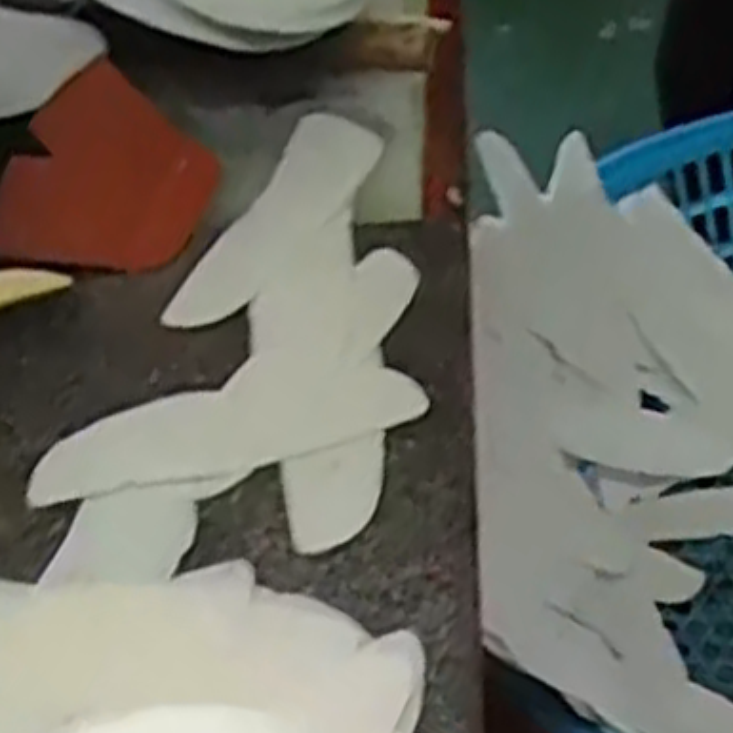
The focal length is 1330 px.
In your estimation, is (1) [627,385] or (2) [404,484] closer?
(2) [404,484]

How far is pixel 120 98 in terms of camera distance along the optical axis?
57.0 centimetres

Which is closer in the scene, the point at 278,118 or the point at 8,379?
the point at 8,379

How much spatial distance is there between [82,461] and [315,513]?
0.087 meters

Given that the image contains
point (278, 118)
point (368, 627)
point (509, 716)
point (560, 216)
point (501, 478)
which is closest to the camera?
point (368, 627)

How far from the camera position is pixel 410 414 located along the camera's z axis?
1.511 feet

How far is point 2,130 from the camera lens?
1.813 feet

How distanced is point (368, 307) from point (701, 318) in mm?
402

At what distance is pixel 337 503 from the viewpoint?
43.7cm

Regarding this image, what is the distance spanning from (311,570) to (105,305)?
16.0cm

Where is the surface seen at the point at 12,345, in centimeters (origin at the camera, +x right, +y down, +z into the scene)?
(-13.3, -0.8, 50.7)

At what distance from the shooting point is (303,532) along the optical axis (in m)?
0.432

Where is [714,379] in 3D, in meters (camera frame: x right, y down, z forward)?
(0.220, 0.008, 0.831)

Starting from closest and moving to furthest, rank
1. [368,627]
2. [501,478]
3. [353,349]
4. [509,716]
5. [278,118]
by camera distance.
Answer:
[368,627], [353,349], [509,716], [278,118], [501,478]

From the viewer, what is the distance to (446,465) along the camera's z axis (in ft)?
1.461

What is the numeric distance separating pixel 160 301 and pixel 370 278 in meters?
0.083

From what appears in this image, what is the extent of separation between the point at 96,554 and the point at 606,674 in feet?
1.052

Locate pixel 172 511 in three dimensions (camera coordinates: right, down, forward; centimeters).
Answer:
(-6.4, 4.8, 44.3)

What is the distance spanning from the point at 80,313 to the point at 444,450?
161mm

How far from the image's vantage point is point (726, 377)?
2.734ft

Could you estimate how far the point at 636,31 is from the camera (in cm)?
204.1

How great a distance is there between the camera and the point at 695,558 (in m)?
0.760

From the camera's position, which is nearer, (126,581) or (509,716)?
(126,581)
